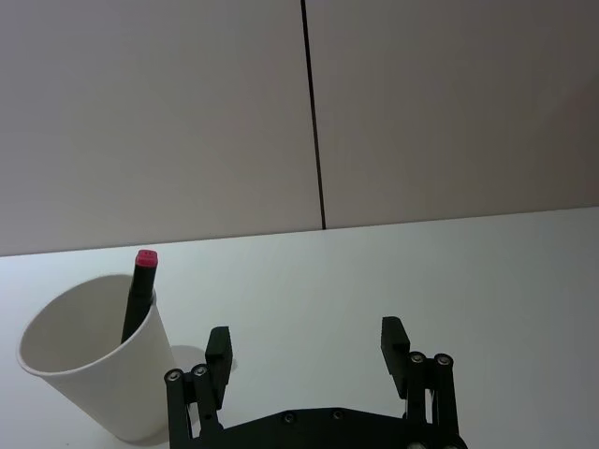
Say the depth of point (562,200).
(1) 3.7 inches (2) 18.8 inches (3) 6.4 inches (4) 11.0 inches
(2)
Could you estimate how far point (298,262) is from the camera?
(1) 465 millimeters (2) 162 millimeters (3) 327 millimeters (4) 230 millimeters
(1)
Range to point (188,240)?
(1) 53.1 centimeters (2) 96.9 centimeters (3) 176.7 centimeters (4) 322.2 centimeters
(1)
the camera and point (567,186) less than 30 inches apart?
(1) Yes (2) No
(1)
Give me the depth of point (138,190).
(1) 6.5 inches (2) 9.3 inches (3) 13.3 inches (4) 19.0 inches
(4)
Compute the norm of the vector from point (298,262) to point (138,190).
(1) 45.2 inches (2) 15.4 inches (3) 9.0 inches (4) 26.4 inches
(3)
